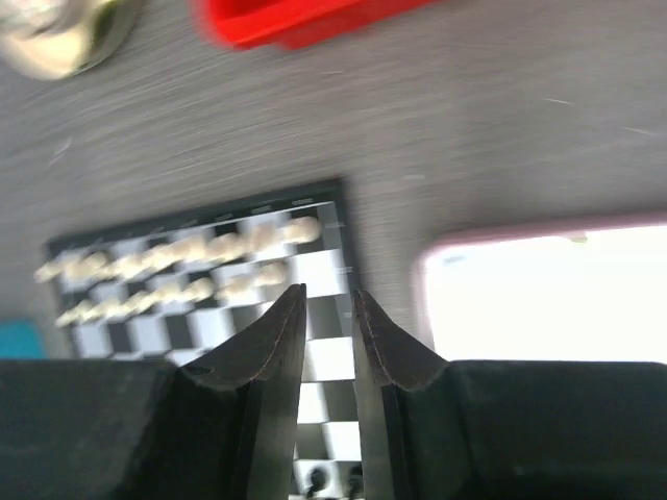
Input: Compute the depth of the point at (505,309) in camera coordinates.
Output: Close to 26.7 cm.
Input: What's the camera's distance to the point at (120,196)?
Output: Looks like 34.5 cm.
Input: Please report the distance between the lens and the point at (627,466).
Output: Approximately 2.9 cm.
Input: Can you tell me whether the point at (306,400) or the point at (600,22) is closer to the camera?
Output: The point at (600,22).
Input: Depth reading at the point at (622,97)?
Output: It's 23.4 cm away.
